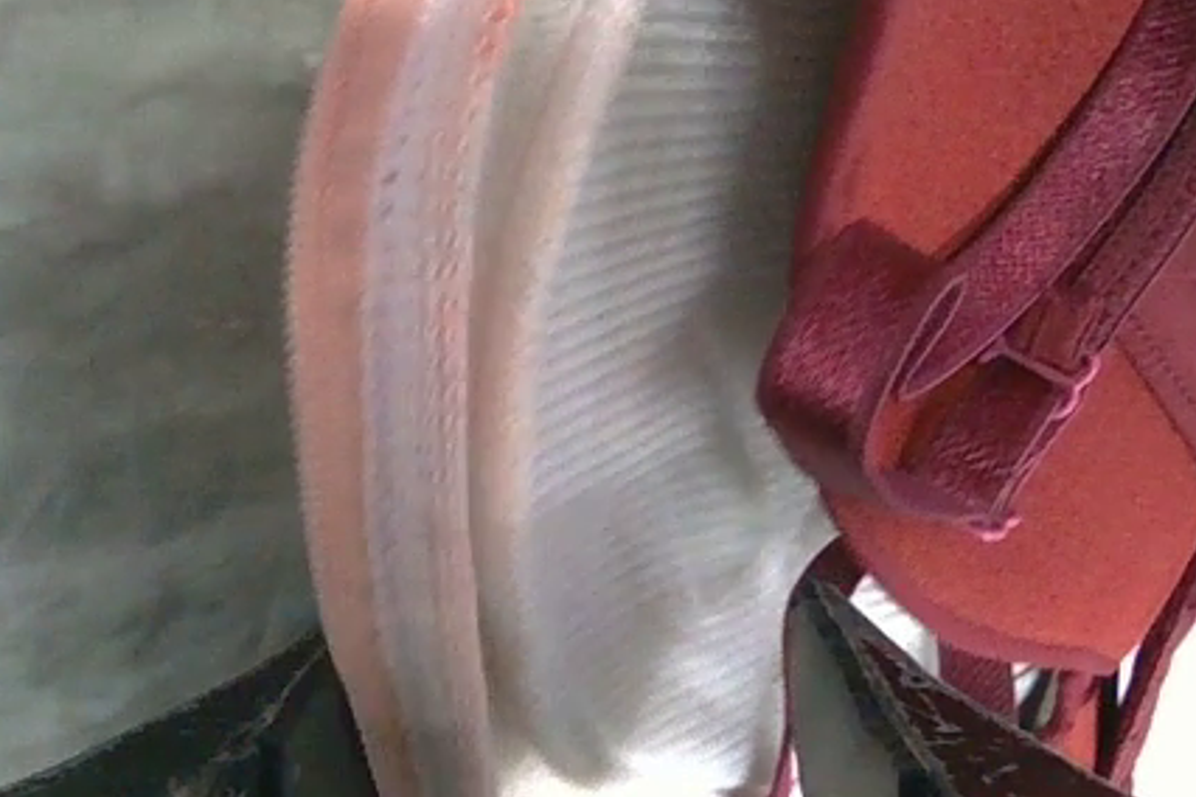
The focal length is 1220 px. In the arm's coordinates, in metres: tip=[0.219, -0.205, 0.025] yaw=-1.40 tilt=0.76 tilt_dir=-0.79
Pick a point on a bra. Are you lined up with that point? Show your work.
Bra: at (1042, 197)
Where the gripper would land, going straight down: (607, 599)
Offset right in the image ≈ 0.040 m
Offset up in the image ≈ 0.050 m
Image right, in the arm's axes = (cos(yaw), sin(yaw)) = (cos(-1.40), sin(-1.40)) = (0.170, -0.985)
Image up, in the arm's axes = (-sin(yaw), cos(yaw)) = (0.985, 0.170)
Move = offset right · image right + offset up · image up = 0.040 · (0.170, -0.985) + 0.050 · (0.985, 0.170) = (0.056, -0.031) m
Target = tip + move = (0.219, -0.205) + (0.056, -0.031) = (0.275, -0.236) m
Length of the move = √(0.056² + (-0.031)²) = 0.064 m
Lined up (within 0.02 m)? 0.064 ≥ 0.02, so no
